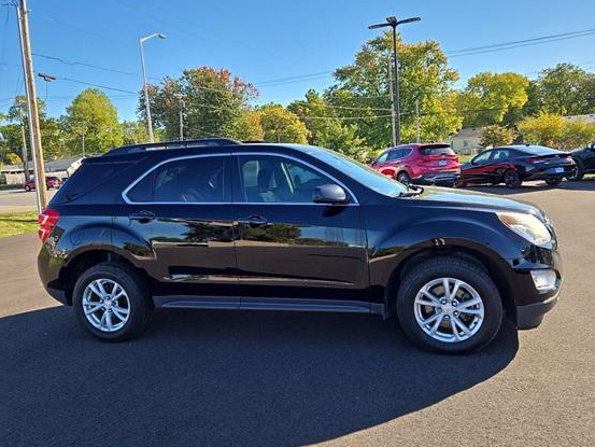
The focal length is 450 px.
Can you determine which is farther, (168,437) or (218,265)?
(218,265)

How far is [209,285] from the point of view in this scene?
4.15 meters

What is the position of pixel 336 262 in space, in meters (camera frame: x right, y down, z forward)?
(0.33, 0.33, 3.78)

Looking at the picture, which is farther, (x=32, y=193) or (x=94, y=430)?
(x=32, y=193)

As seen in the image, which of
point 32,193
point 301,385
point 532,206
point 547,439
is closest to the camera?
point 547,439

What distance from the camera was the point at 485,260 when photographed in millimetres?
3613

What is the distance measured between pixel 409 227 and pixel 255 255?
135 cm

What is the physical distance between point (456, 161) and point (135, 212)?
44.8 feet

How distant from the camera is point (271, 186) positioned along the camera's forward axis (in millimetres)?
4112

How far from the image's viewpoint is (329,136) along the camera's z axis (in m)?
42.6

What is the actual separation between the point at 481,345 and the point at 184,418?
2.30 meters

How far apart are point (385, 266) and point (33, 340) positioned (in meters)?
3.58

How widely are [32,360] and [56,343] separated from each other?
14.8 inches

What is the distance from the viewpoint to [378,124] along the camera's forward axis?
165 feet

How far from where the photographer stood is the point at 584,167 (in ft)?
49.6

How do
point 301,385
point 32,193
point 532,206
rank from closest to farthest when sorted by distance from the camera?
point 301,385
point 532,206
point 32,193

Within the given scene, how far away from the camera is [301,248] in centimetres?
384

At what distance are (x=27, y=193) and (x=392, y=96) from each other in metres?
38.8

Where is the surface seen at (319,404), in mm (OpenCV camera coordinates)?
(146, 1222, 3045)

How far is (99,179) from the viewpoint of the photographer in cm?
451

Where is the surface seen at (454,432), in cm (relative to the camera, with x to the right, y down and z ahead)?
(93, 123, 266)

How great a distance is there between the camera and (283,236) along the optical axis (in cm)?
389

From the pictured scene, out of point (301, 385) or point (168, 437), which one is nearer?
point (168, 437)
